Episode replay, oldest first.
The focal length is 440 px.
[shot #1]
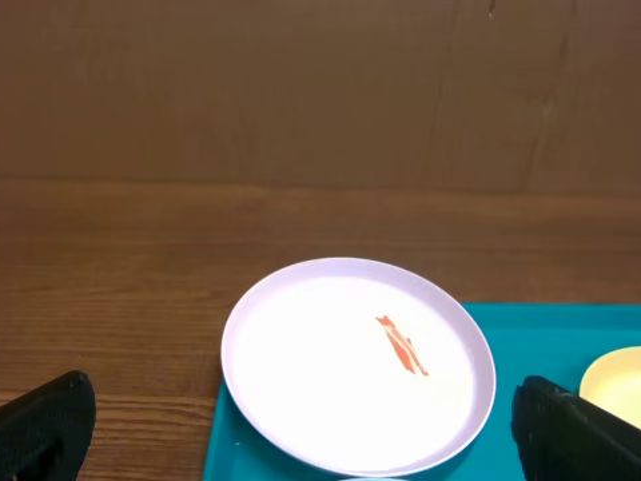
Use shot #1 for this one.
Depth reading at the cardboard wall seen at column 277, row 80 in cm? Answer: 54.8 cm
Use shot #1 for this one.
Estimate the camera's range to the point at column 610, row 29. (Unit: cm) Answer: 53.4 cm
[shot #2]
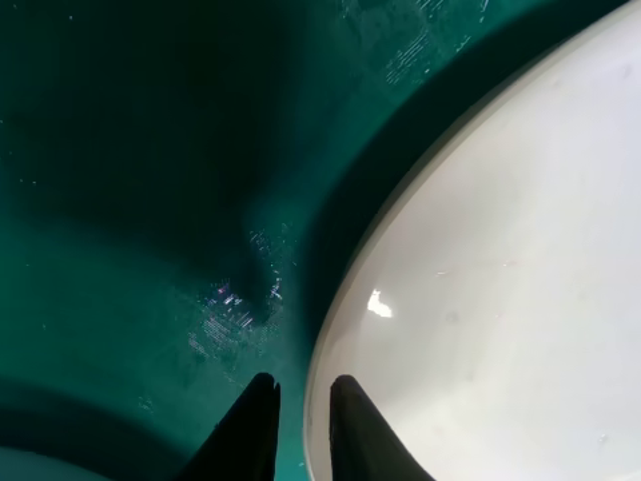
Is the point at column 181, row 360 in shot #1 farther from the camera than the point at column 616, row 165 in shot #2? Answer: yep
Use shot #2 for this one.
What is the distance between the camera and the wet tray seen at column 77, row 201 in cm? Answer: 8.7 cm
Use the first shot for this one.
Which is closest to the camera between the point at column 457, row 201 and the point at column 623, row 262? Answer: the point at column 623, row 262
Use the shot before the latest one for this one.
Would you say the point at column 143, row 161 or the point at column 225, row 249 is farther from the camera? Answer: the point at column 143, row 161
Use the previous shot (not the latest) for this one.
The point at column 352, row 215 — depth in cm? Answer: 53.3 cm
